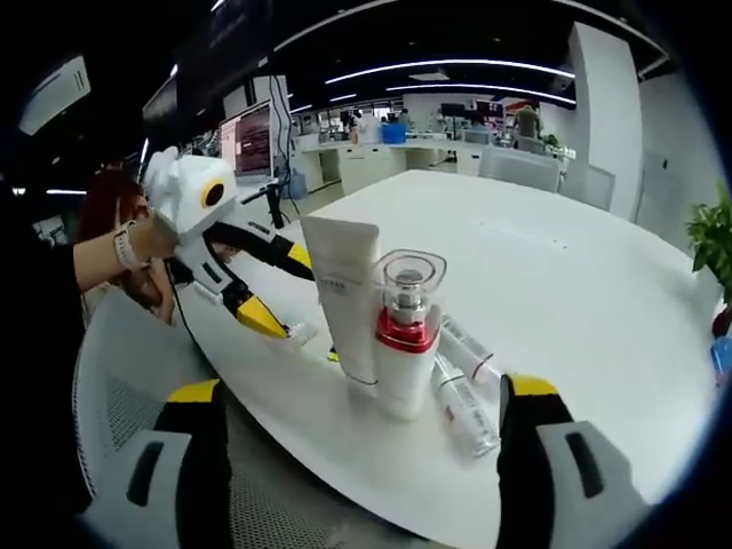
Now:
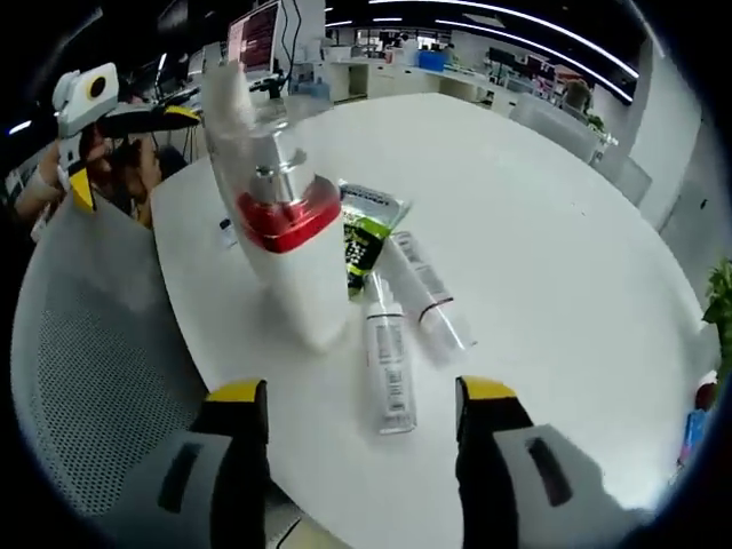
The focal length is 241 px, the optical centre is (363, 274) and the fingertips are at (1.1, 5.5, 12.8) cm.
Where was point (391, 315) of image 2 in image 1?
[455, 378]
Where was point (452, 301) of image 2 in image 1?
[493, 356]
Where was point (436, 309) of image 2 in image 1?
[484, 365]
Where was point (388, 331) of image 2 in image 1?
[455, 389]
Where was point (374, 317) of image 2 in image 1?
[446, 382]
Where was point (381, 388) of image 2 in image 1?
[469, 426]
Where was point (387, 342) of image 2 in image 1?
[458, 396]
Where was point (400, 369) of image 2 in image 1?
[476, 410]
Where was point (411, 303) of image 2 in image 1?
[465, 366]
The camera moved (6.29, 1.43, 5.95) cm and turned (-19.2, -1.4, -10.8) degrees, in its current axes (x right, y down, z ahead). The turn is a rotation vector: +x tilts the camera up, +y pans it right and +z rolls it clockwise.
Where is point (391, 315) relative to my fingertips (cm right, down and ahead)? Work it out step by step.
In image 1: (455, 378)
Lens distortion: too large to triangulate
Depth ≈ 17.0 cm
Right of the camera = (x - centre x) · depth / focal length = (391 - 363) · 17.0 / 241 = 2.0 cm
Down from the camera = (y - centre y) · depth / focal length = (315 - 274) · 17.0 / 241 = 2.9 cm
Offset = (right, down, depth) - fingertips = (2.0, 2.9, 17.0) - (1.1, 5.5, 12.8) = (0.9, -2.6, 4.2) cm
Between the fingers? no
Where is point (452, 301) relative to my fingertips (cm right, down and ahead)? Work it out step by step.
In image 1: (493, 356)
Lens distortion: too large to triangulate
Depth ≈ 17.6 cm
Right of the camera ≈ 6.8 cm
Down from the camera ≈ 2.1 cm
Offset = (right, down, depth) - fingertips = (6.8, 2.1, 17.6) - (1.1, 5.5, 12.8) = (5.7, -3.4, 4.8) cm
Between the fingers? no
